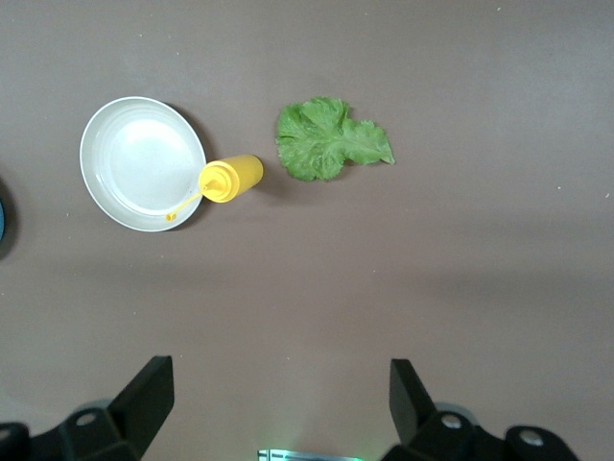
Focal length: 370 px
Could you tell me the side and height adjustment to line the gripper up with the yellow squeeze bottle in millimetres? 75 millimetres to the left and 88 millimetres up.
my fingertips and the green lettuce leaf: how far apart in millimetres? Distance is 403 millimetres.
